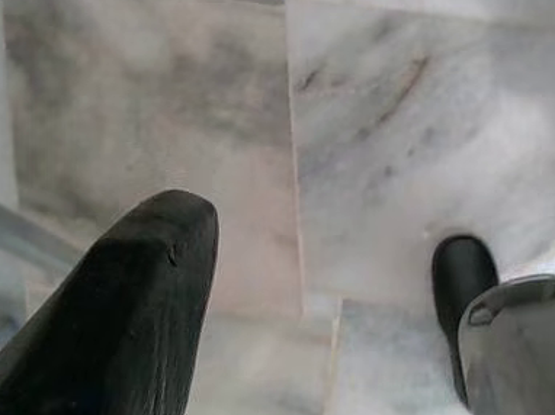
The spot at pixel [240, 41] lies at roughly 62.8 cm from the camera.
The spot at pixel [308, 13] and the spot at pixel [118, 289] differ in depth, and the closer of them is the spot at pixel [118, 289].
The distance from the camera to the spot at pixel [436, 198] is 60.5 cm.
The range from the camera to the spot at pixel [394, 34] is 59.8 cm.
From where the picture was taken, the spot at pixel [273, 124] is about 62.9 cm away.
